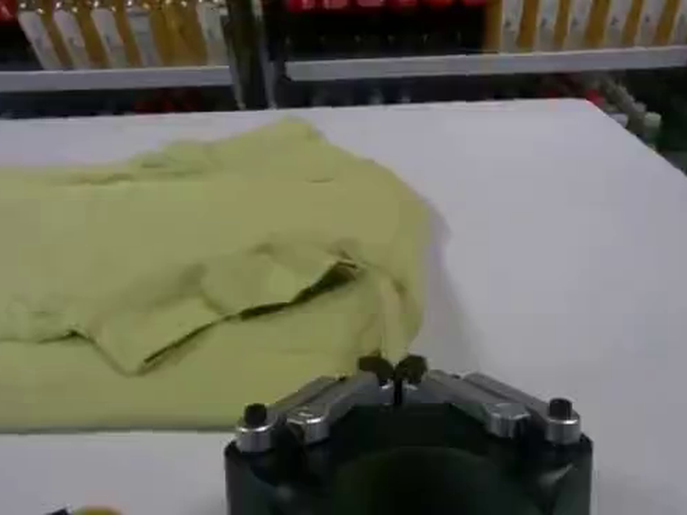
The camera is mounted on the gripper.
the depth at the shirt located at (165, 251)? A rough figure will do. 0.34 metres
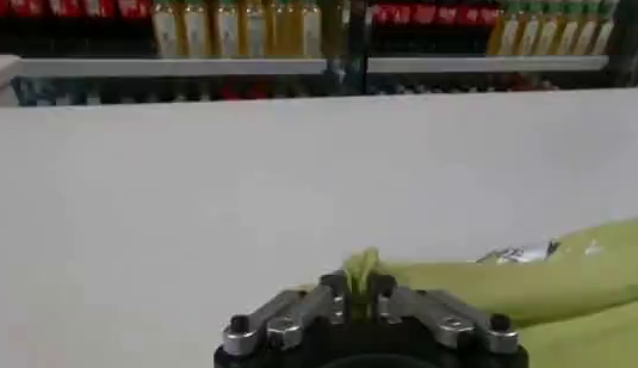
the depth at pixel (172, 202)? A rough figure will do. 0.35 metres
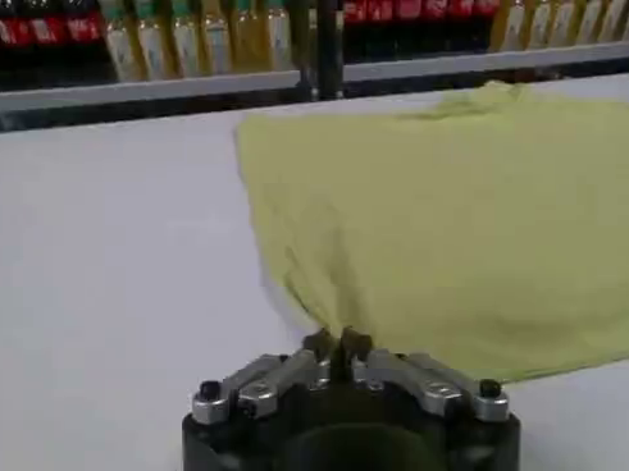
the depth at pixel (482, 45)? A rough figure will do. 1.16 metres
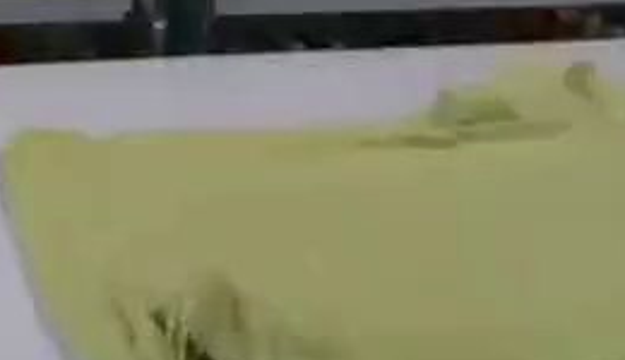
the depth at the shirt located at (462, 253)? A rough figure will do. 0.35 metres
